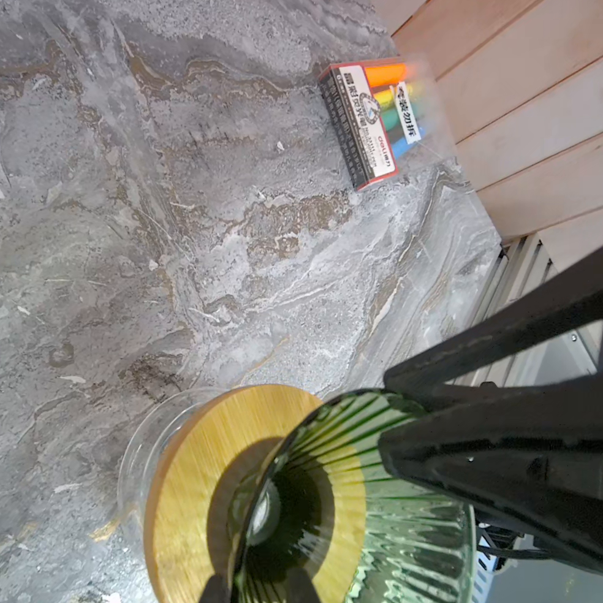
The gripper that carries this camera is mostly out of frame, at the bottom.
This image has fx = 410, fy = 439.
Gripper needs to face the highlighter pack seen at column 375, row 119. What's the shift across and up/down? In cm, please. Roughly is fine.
Right: 11 centimetres and up: 10 centimetres.
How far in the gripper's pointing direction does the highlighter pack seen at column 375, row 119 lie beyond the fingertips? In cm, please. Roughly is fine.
34 centimetres.
